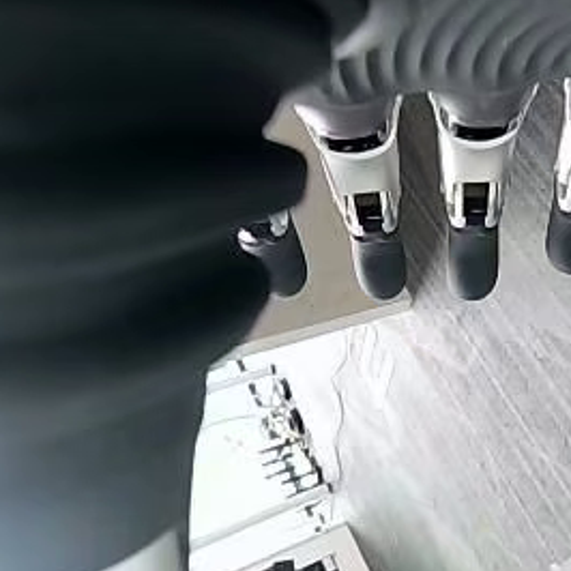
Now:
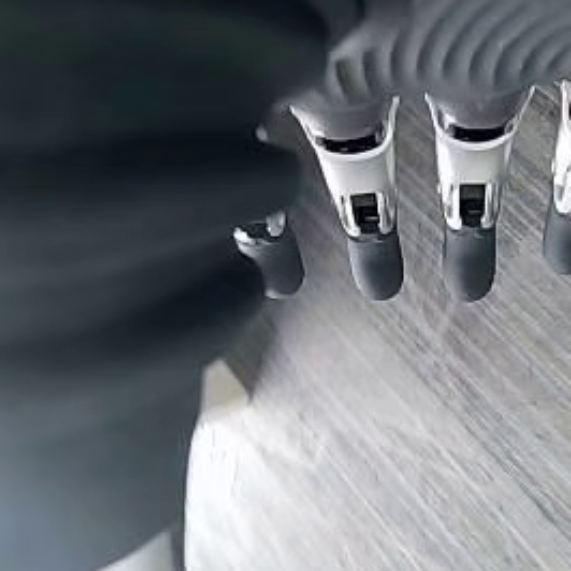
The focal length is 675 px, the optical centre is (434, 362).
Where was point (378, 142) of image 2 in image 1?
on the gripper
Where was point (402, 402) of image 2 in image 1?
[564, 304]
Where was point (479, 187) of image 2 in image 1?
on the gripper
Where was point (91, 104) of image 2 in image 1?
on the gripper
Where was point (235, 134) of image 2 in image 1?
on the gripper
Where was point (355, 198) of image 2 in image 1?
on the gripper
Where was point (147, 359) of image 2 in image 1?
on the gripper
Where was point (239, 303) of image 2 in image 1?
on the gripper
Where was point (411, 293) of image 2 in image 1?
out of view
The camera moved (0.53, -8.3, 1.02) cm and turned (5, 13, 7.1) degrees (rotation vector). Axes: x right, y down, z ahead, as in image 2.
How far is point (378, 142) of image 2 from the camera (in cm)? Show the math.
In image 1: it moves with the camera, so can't triangulate
Depth: about 14.0 cm
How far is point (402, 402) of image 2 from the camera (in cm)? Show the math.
In image 1: (564, 304)
Lens distortion: small
With the camera's turn undone = (564, 304) rotated by (-5, -13, -7.1) degrees = (405, 358)
Parallax in y = 358 - 402 = -44 px
Pixels from centre = 358 - 362 = -4 px
Depth = (focal length * move down - pixels from centre * move ahead) / parallax = (675 * (-8.3) - (-4) * 1.02) / (-44) = (-5602.5 - (-4.08)) / (-44) = -5598.42 / (-44) = 127.2 cm
